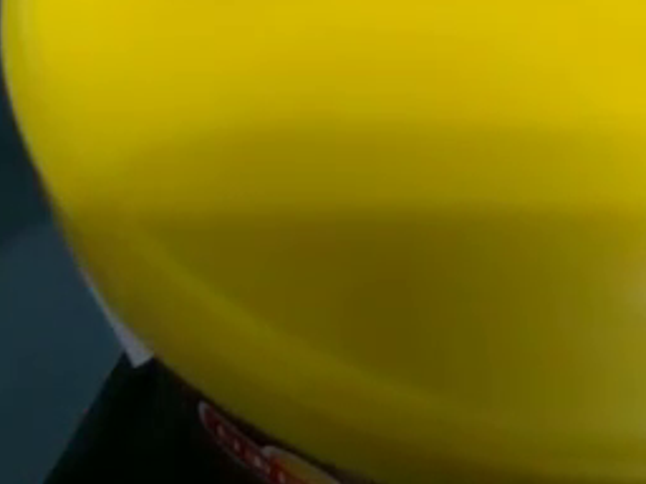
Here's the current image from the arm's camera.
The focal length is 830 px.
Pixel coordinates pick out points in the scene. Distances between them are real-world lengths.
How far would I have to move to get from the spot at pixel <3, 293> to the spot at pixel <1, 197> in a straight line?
~6.3 centimeters
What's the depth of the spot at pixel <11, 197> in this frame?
~42.2 centimeters
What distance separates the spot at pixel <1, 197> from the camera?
~42.3 centimeters
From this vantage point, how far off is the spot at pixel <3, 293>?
~38.1 centimeters
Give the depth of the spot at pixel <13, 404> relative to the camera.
~34.2 centimeters
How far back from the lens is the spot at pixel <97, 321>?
~36.8 centimeters
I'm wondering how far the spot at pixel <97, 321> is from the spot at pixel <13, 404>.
~4.8 centimeters
